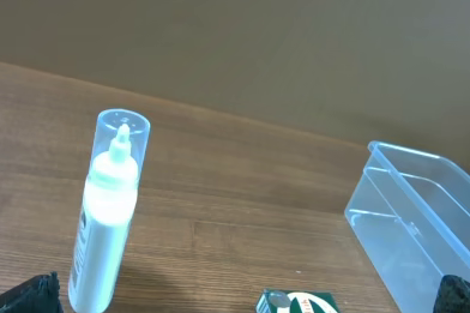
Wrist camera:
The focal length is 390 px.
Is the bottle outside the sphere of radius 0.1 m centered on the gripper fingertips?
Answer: yes
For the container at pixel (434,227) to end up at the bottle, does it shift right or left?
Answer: left
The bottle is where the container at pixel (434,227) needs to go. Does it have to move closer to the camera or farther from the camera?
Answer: closer
